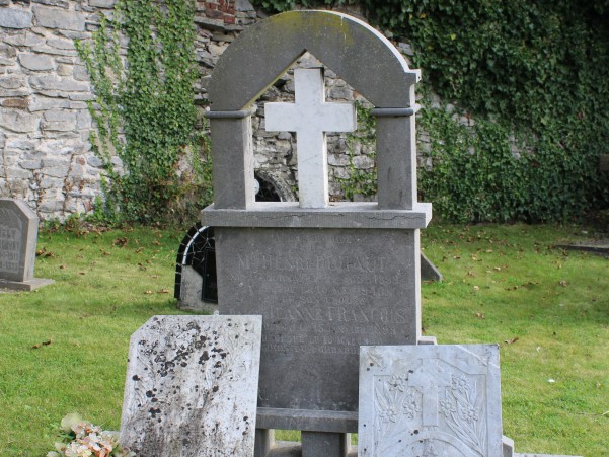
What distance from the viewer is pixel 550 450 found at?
17.3 feet

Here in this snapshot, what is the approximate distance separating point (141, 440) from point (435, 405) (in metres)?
1.41

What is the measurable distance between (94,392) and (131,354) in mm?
1636

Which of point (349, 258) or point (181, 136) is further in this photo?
point (181, 136)

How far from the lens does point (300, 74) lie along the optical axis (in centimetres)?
452

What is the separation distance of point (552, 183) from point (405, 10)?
3.68 m

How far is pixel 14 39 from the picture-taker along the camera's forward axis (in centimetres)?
1157

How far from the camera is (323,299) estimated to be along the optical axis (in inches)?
181

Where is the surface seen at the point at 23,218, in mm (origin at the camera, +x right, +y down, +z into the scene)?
(-2756, -98, 8973)

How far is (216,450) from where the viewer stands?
14.0ft

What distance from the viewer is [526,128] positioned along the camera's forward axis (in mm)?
14565

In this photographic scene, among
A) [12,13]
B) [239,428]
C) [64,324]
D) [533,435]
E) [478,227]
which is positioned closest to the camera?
[239,428]

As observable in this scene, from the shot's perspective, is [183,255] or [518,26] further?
[518,26]

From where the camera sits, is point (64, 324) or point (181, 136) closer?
point (64, 324)

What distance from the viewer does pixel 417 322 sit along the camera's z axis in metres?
4.52

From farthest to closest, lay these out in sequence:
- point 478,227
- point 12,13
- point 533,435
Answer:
point 478,227 → point 12,13 → point 533,435

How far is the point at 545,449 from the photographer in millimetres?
5268

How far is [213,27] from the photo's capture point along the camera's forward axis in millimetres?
13101

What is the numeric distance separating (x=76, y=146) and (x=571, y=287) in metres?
6.60

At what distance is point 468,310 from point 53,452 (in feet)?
17.0

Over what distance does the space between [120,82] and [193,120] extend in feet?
3.92

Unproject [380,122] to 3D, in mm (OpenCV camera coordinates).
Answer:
(368, -513, 4420)

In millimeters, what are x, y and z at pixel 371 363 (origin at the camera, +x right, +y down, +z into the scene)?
(317, 639, 4287)
